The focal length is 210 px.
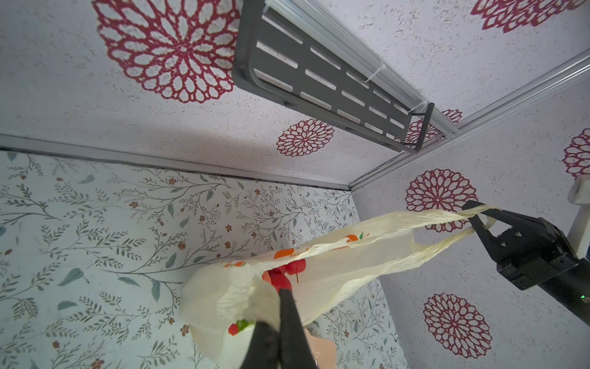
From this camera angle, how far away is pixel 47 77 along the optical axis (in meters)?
0.295

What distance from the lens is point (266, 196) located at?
62.4cm

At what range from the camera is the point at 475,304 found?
629mm

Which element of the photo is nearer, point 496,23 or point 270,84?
point 270,84

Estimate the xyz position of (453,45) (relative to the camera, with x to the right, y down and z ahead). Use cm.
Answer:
(32.6, -24.0, 38.8)

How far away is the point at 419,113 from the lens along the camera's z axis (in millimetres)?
500

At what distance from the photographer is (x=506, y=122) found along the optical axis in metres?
0.604

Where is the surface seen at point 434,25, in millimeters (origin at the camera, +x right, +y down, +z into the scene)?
(258, -244, 344)

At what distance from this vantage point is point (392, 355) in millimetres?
667

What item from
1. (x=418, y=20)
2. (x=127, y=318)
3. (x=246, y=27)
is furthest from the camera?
(x=127, y=318)

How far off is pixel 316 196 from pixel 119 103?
1.970ft

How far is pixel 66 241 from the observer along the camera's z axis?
34.7cm

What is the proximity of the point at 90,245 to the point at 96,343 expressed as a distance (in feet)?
0.482

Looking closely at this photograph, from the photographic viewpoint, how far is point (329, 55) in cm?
30.5

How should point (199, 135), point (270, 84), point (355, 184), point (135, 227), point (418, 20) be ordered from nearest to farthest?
point (270, 84), point (418, 20), point (135, 227), point (199, 135), point (355, 184)

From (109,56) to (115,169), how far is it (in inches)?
8.85

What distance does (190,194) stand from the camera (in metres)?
0.497

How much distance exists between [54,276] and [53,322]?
0.201 ft

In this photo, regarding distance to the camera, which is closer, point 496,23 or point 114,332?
point 114,332

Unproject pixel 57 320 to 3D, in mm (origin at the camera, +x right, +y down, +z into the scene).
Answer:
(-335, 196, 309)

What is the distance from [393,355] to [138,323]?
0.748 metres

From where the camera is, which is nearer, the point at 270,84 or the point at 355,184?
the point at 270,84

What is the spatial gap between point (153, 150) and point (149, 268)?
9.49 inches
